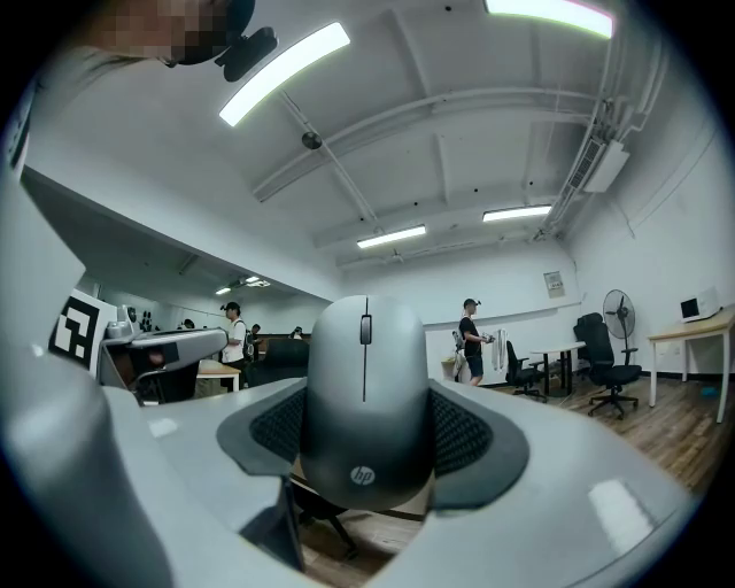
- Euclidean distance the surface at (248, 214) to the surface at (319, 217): 135.1 centimeters
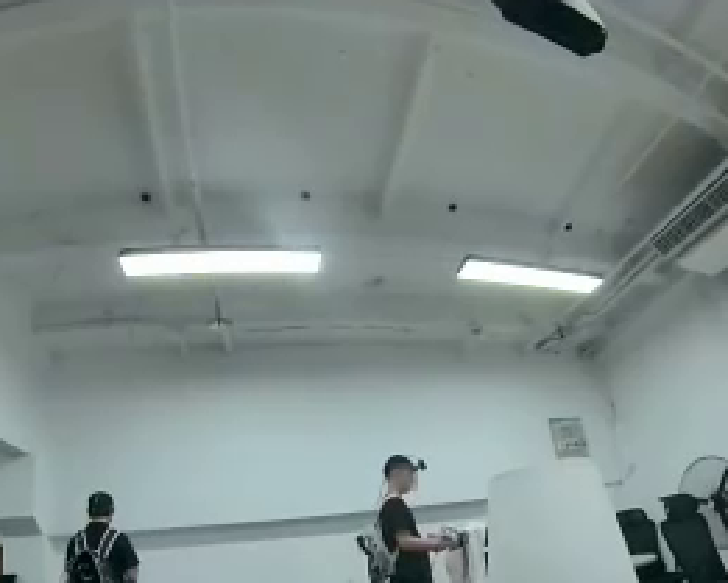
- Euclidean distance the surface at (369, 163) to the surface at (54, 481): 355.0 centimeters
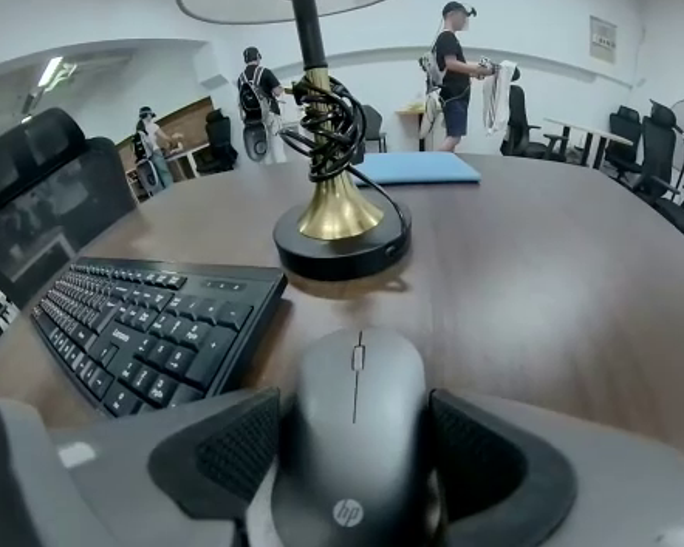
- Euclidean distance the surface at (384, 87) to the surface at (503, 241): 339.3 centimeters
